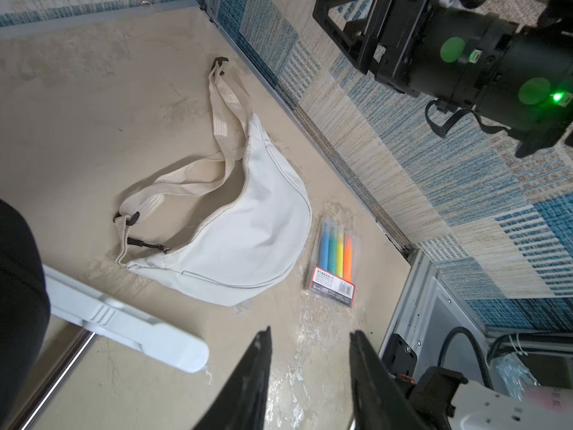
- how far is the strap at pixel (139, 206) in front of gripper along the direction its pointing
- 9.0 inches from the fingertips.
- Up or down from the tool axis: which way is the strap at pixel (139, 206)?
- To aim directly at the strap at pixel (139, 206), the end effector must shift, in its own frame, down.
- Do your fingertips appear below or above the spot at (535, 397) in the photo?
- The fingertips appear above the spot at (535, 397) in the photo.
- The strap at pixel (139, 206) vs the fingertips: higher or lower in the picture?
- The strap at pixel (139, 206) is higher in the picture.
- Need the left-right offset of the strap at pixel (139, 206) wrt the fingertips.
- For the strap at pixel (139, 206): 9.2 inches to the left.
